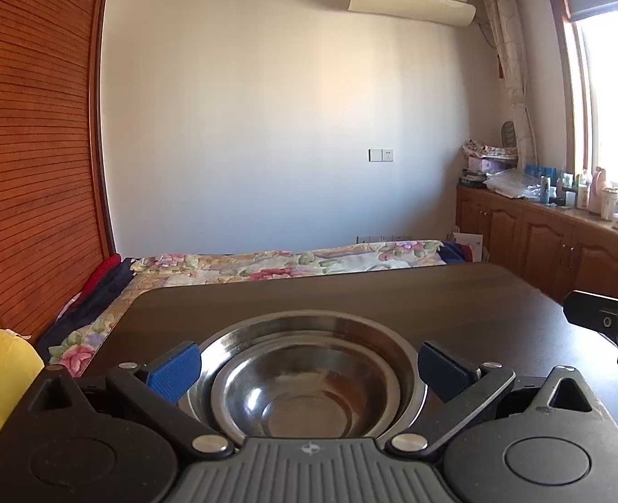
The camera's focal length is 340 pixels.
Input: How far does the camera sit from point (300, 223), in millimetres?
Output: about 2252 millimetres
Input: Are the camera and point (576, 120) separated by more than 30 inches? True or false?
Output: true
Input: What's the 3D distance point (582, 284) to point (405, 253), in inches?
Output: about 33.6 inches
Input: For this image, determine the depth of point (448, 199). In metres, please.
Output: about 2.273 metres
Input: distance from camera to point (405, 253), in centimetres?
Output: about 145.5 centimetres
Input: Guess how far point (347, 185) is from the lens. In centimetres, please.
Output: about 220.6 centimetres
